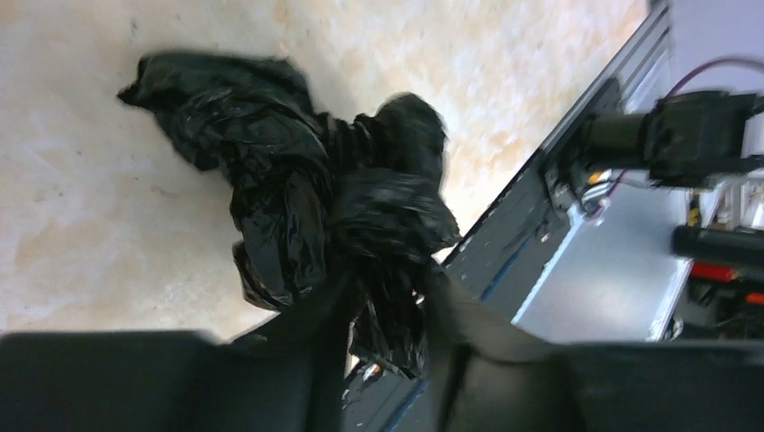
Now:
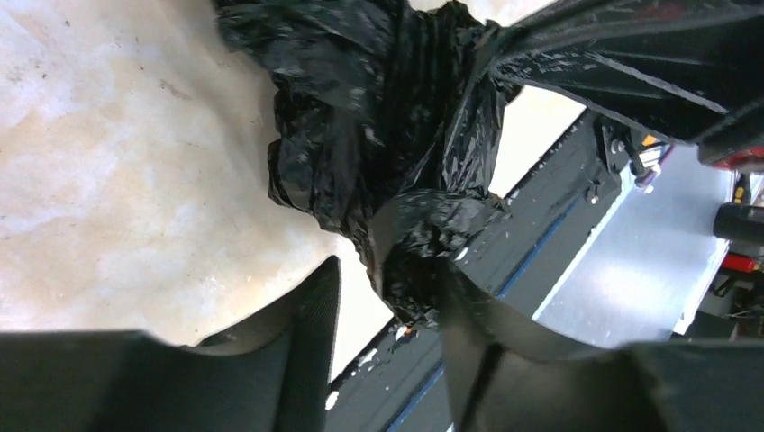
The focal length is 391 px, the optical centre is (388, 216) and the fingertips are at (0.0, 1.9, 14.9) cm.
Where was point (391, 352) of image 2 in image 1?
[360, 391]
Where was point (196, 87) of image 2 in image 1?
[181, 187]
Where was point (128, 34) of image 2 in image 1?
[126, 154]
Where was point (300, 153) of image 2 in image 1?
[266, 231]
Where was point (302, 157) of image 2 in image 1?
[268, 234]
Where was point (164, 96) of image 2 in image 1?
[154, 198]
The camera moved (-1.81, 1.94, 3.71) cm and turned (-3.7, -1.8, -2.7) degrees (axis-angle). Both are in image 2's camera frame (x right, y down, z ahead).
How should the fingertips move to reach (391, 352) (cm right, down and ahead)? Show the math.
In image 1: (360, 391)
Lens distortion: small
Corrected for the turn = (360, 391) rotated by (3.7, 1.8, 2.7) degrees = (365, 360)
Shift in x = 365 - 391 = -26 px
Pixels from centre = 365 - 388 = -23 px
Depth = (focal length × move right - pixels from centre × move ahead) / shift = (391 × (-1.81) - (-23) × 3.71) / (-26) = (-707.71 - (-85.33)) / (-26) = -622.38 / (-26) = 23.9 cm
Right of the camera = (x - centre x) × depth / focal length = (391 - 388) × 23.9 / 391 = 0.2 cm
Down from the camera = (y - centre y) × depth / focal length = (352 - 216) × 23.9 / 391 = 8.3 cm
Offset = (right, down, depth) - fingertips = (0.2, 8.3, 23.9) - (0.0, 1.9, 14.9) = (0.2, 6.4, 9.0) cm
Between the fingers? no
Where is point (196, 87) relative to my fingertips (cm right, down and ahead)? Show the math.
In image 1: (181, 187)
Lens distortion: small
Corrected for the turn = (181, 187) rotated by (3.7, 1.8, 2.7) degrees = (197, 153)
Shift in y = 153 - 87 = 66 px
Pixels from centre = 153 - 216 = -63 px
Depth = (focal length × move down - pixels from centre × move ahead) / shift = (391 × 1.94 - (-63) × 3.71) / 66 = (758.54 - (-233.73)) / 66 = 992.27 / 66 = 15.0 cm
Right of the camera = (x - centre x) × depth / focal length = (196 - 388) × 15.0 / 391 = -7.4 cm
Down from the camera = (y - centre y) × depth / focal length = (87 - 216) × 15.0 / 391 = -4.9 cm
Offset = (right, down, depth) - fingertips = (-7.4, -4.9, 15.0) - (0.0, 1.9, 14.9) = (-7.4, -6.8, 0.1) cm
Between the fingers? no
